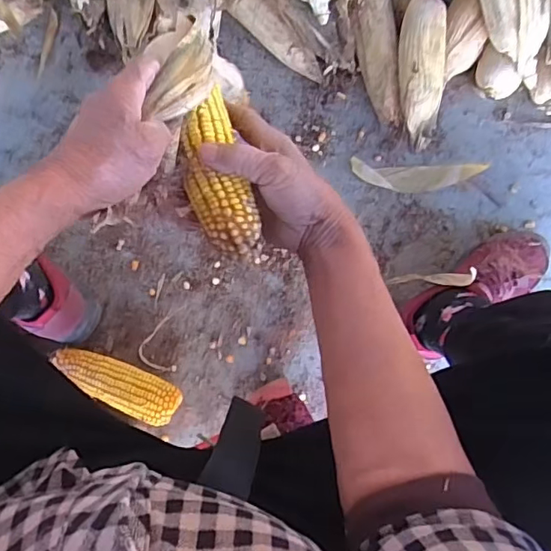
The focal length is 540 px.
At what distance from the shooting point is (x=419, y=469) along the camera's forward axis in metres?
0.31

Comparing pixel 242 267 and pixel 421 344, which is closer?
pixel 421 344

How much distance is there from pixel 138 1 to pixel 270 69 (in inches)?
7.82

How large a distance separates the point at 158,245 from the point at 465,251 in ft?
1.37

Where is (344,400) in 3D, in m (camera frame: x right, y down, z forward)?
(0.044, 0.081, 0.356)

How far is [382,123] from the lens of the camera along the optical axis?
0.75 metres

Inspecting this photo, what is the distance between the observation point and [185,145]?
1.358 feet

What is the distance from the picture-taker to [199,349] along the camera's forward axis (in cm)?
73.5

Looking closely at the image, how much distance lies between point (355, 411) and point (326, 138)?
0.49 metres

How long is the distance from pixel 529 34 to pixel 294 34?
287mm

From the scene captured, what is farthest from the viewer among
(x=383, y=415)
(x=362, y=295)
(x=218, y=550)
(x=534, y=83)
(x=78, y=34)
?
(x=78, y=34)

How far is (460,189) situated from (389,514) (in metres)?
0.55

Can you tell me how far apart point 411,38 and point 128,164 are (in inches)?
19.06

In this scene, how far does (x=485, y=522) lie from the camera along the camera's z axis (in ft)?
0.94

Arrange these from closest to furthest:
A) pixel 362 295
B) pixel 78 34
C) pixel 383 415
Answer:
pixel 383 415, pixel 362 295, pixel 78 34

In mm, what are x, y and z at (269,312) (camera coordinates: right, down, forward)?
(-9, 50, 739)

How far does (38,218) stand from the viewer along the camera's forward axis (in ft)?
1.06

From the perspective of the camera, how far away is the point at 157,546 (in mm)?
220

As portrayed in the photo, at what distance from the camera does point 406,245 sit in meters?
0.74

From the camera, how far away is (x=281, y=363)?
72.9 centimetres

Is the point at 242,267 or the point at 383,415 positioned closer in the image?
the point at 383,415

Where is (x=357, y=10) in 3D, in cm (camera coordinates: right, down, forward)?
(10.7, -34.4, 70.6)

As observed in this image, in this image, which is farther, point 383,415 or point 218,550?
point 383,415
